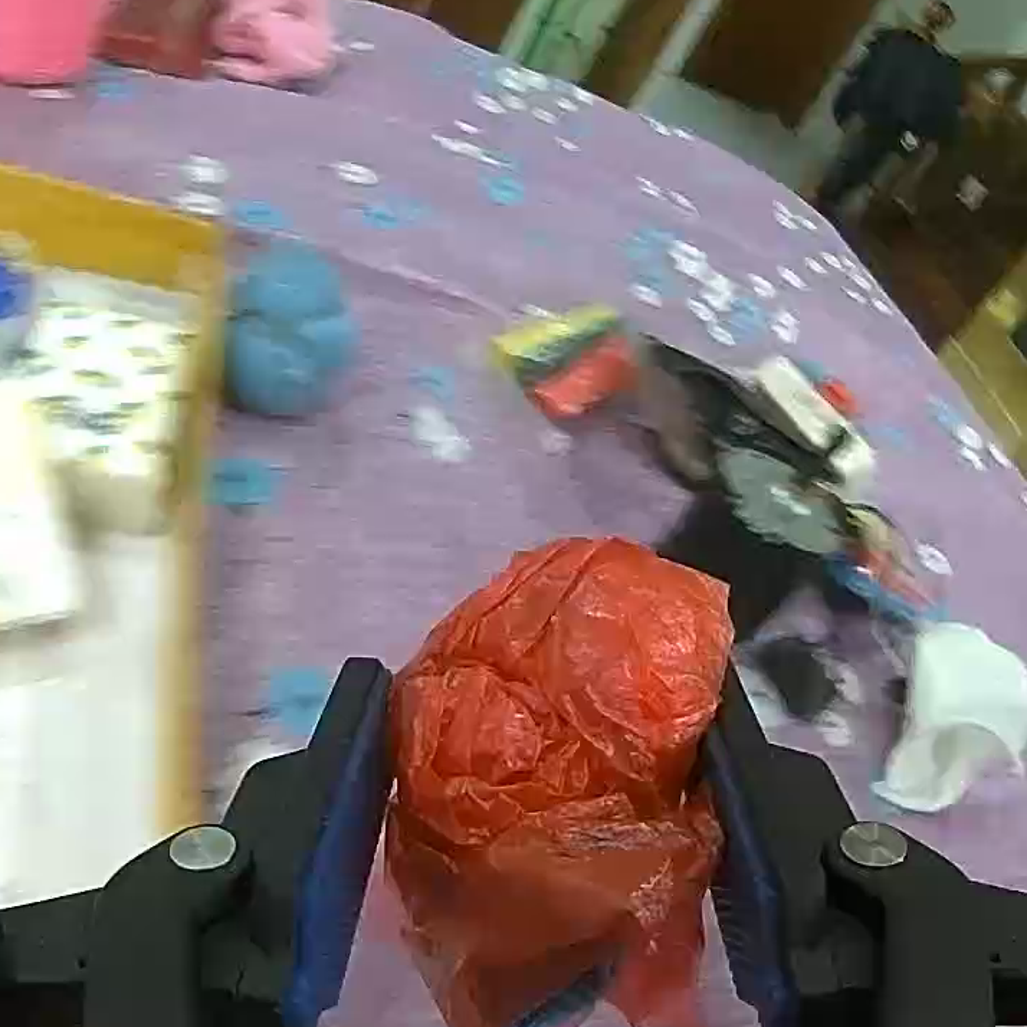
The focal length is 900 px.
I want a half-size crop that includes the blue fuzzy ball. Which half do I discard, right or left?
Answer:
right
Would the blue fuzzy ball need a longer hook than the pink plush to pull it in to the camera?
Answer:
no
In top-left-origin pixel coordinates, would checking whether the y of the blue fuzzy ball exceeds the y of the dark red wallet return true?
Answer:
yes
